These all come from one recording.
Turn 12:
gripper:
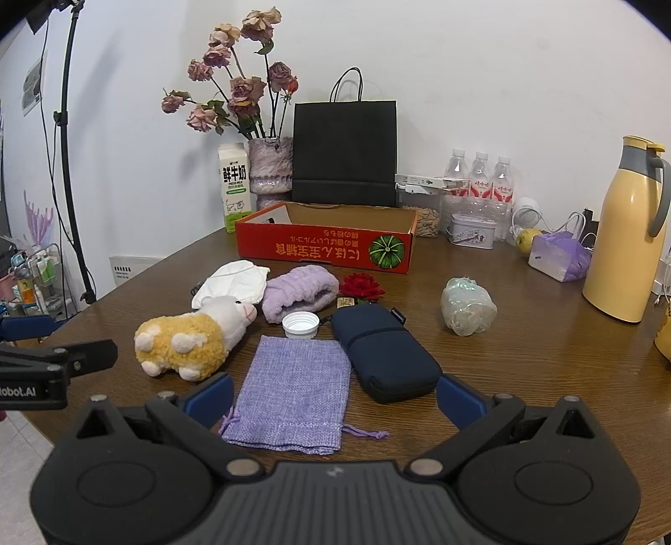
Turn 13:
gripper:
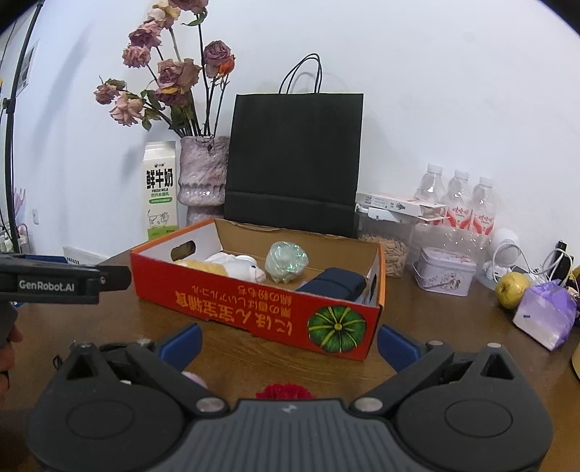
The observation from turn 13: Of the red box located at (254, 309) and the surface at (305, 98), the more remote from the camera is the surface at (305, 98).
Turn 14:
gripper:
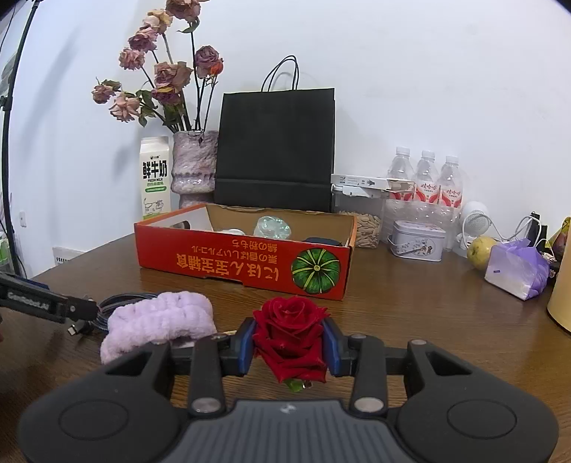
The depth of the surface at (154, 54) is 66.0 cm.
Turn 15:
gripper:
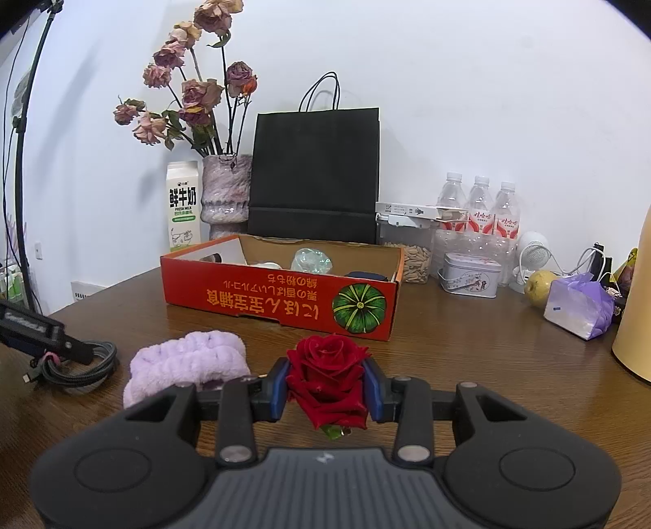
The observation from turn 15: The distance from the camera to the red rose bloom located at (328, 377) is 11.7 cm.
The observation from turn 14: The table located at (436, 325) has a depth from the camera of 27.0 cm.
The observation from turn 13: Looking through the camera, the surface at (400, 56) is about 41.6 cm away.
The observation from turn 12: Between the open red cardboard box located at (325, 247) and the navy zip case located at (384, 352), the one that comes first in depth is the navy zip case.
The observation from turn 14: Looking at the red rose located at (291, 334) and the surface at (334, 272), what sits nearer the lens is the red rose located at (291, 334).
